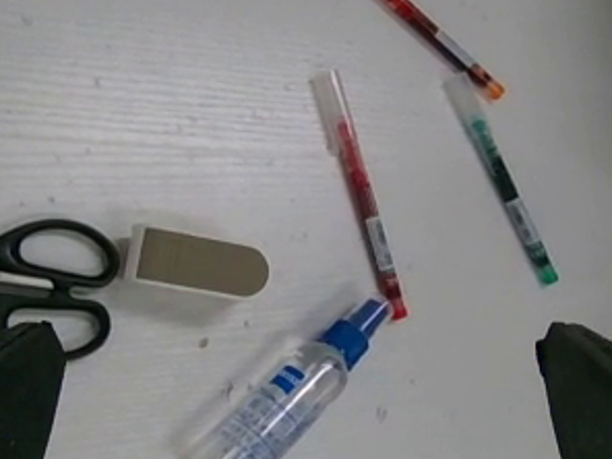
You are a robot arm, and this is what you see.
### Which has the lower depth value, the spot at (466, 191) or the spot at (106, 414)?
The spot at (106, 414).

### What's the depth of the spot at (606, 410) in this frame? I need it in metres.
0.117 metres.

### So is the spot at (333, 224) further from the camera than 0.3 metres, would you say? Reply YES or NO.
YES.

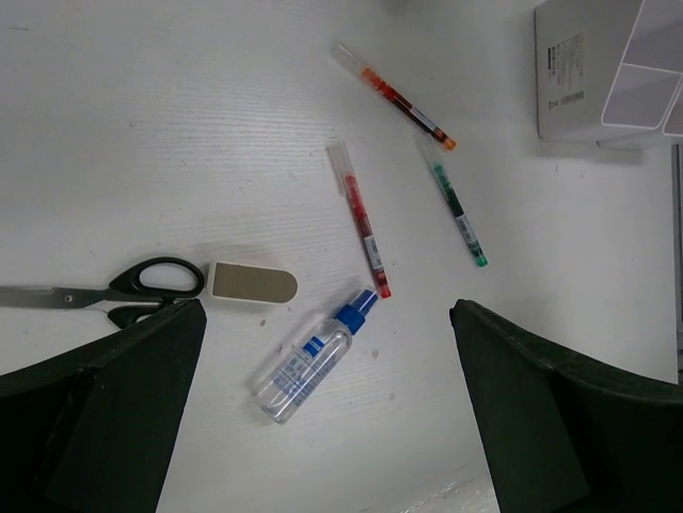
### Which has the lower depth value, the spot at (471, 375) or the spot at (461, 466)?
The spot at (471, 375).

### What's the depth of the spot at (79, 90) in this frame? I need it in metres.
0.276 metres.

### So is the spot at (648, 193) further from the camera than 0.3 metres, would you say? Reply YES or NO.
YES.

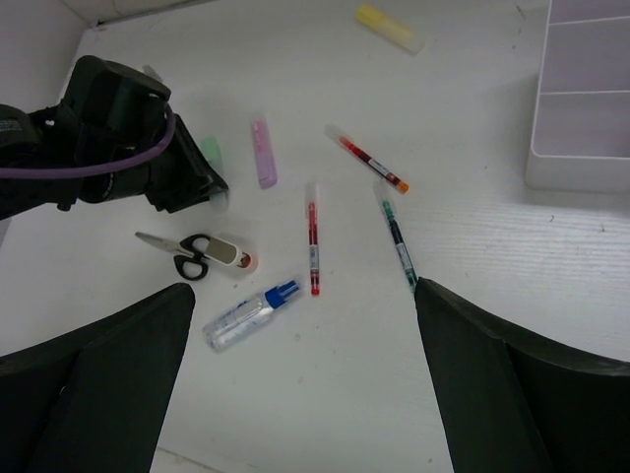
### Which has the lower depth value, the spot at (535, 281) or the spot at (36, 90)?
The spot at (535, 281).

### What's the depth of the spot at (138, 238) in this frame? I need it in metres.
0.580 metres.

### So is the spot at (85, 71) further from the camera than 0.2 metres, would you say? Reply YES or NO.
YES.

